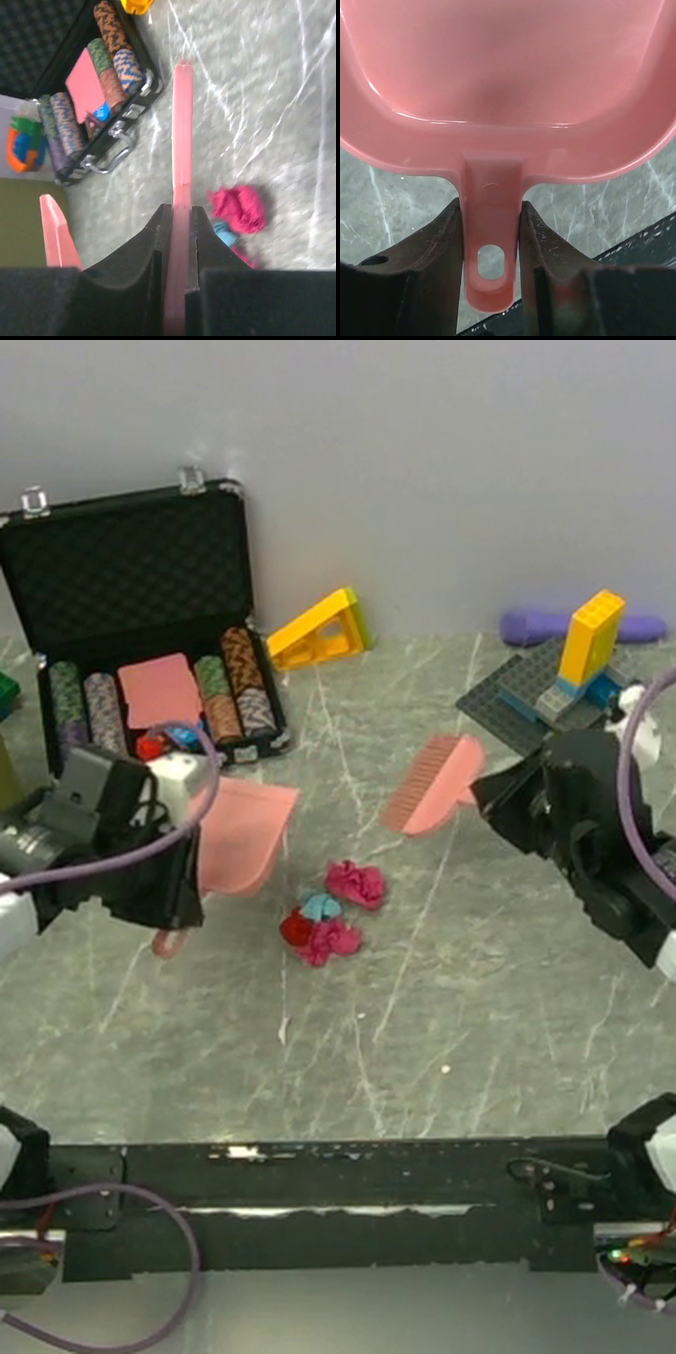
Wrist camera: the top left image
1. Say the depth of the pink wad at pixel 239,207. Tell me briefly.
36.9 centimetres from the camera.
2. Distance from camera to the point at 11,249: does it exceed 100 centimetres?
No
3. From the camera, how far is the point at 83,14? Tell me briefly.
Around 57.9 centimetres.
